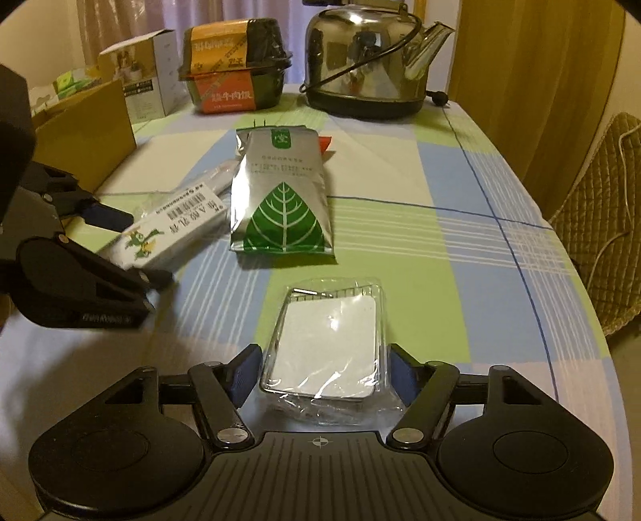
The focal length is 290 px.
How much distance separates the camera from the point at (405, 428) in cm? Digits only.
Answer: 6.1
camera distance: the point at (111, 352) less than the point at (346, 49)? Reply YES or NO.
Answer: YES
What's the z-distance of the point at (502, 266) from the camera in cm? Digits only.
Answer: 23.5
